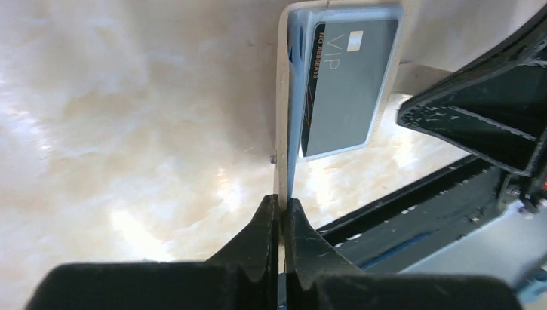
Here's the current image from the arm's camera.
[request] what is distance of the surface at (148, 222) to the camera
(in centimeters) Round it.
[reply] 21 centimeters from the camera.
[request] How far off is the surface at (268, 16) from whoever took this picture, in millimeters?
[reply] 164 millimeters from the camera.
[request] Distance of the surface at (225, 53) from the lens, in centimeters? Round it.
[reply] Maybe 17 centimeters.
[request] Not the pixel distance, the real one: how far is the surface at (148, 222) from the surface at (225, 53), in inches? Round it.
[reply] It comes to 5 inches.
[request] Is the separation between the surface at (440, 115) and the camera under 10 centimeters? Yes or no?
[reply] No.
